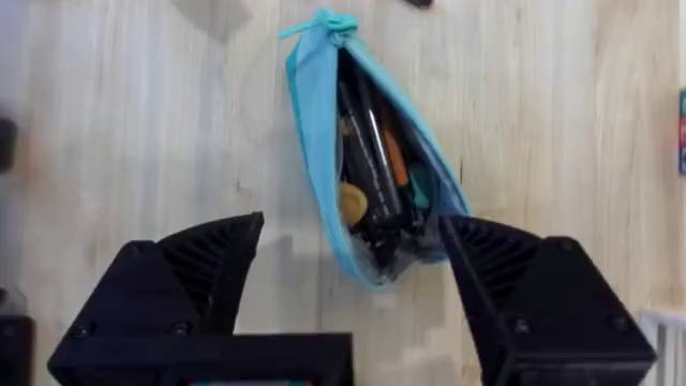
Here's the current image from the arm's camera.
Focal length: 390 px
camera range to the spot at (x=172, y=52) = 365 millimetres
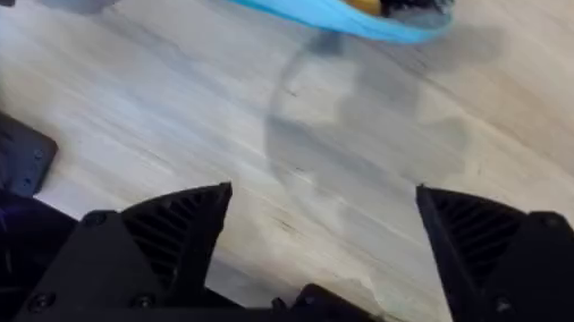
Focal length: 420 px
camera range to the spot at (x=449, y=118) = 395 millimetres
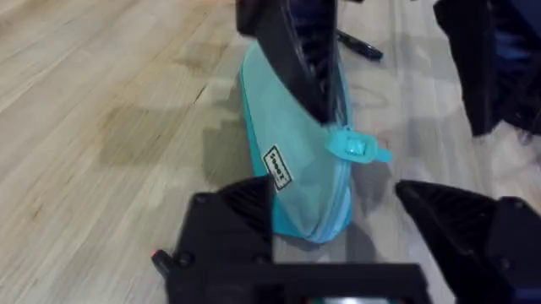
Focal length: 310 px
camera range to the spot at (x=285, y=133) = 232 millimetres
